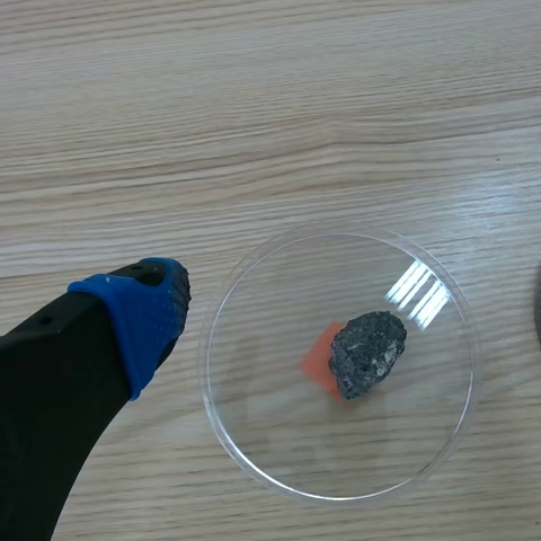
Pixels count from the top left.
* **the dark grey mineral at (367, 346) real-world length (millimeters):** 30
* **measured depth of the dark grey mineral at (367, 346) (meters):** 0.142
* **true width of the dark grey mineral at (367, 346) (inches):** 0.8
